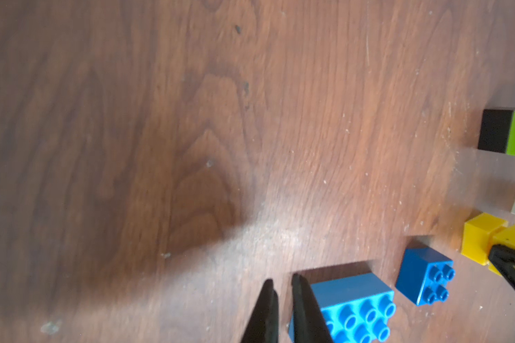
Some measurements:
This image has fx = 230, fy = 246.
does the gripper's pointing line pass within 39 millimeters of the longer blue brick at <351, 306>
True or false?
False.

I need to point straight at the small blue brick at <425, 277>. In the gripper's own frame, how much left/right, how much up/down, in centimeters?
Move 9.6 centimeters right and 6.0 centimeters down.

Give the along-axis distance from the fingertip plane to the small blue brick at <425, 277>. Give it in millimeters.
Around 45 millimeters forward.

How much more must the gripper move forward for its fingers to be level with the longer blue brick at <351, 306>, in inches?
Roughly 0.8 inches ahead of the tips.

